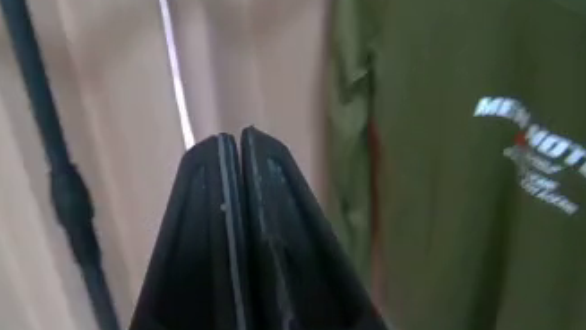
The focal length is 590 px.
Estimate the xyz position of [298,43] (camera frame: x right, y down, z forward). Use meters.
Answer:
(0.002, -0.155, 0.772)

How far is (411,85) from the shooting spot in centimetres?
62.4

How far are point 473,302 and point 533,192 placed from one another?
0.176 m

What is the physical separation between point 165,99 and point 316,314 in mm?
672

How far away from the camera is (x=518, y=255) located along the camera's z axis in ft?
2.090

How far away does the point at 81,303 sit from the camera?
0.843 metres

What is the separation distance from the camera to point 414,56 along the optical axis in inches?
23.86

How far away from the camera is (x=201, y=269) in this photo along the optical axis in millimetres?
97

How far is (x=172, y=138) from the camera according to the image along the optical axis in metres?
0.765

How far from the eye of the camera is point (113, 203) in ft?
2.787

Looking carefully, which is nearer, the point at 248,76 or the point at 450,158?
the point at 450,158

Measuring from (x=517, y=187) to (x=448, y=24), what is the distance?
171 millimetres

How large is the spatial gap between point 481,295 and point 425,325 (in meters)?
0.091

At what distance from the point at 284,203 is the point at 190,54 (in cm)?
62.1

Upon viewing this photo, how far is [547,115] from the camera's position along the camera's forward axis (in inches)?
22.08

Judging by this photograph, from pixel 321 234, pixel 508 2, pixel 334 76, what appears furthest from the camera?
pixel 334 76

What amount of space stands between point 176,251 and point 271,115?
0.729m

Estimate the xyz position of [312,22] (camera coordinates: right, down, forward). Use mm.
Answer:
(20, -178, 755)

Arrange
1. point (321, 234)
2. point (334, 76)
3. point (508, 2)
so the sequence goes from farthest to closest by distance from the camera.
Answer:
point (334, 76) > point (508, 2) > point (321, 234)

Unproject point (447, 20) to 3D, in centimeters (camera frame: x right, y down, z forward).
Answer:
(13.5, -13.0, 56.9)

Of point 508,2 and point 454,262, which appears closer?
point 508,2

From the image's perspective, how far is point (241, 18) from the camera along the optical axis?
740 millimetres

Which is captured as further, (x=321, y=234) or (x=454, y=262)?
(x=454, y=262)
